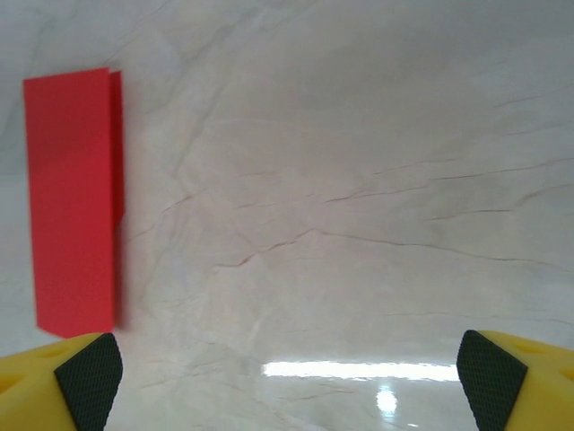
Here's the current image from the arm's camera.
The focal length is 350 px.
Taken left-right from the claw, the sheet at <72, 197> is located 15.5 centimetres to the left.
Only counting the approach direction, the sheet at <72, 197> is forward of the fingertip plane by 16.6 centimetres.
